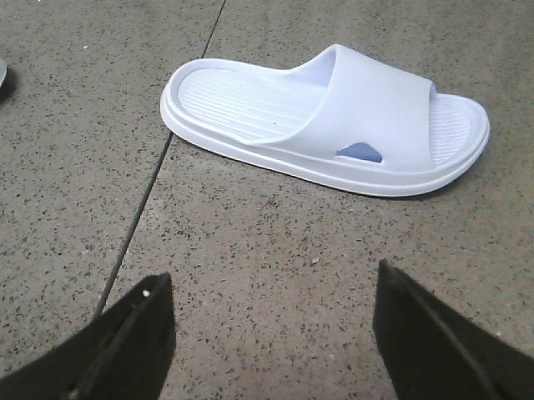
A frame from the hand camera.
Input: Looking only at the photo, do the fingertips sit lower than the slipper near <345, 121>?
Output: yes
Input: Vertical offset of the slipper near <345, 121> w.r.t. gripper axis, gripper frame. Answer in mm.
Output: 18 up
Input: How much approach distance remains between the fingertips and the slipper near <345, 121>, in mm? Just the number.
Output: 172
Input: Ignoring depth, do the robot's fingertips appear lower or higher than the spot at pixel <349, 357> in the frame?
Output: higher
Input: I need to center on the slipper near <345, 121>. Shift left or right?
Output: right
